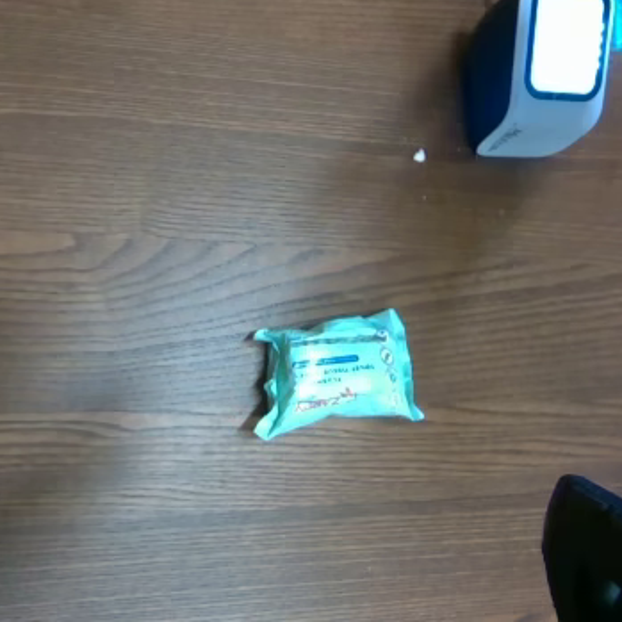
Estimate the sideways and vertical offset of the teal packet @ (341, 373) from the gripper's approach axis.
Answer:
right: 74 mm / down: 143 mm
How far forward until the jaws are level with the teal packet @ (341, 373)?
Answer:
260 mm
